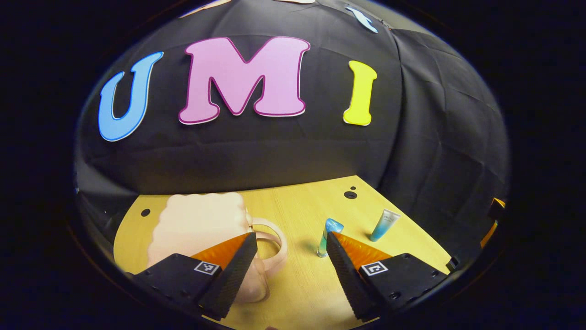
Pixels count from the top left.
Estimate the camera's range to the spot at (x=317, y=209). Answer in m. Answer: Roughly 0.498m from the viewpoint.
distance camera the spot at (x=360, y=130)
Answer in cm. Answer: I'd estimate 54.7cm.
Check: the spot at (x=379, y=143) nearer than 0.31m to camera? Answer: No.
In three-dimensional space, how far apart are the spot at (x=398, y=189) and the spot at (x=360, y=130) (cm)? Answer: Best guess: 48.6cm.
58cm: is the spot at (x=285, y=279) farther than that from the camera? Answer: No.
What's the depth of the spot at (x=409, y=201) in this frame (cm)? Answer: Estimated at 64.8cm.
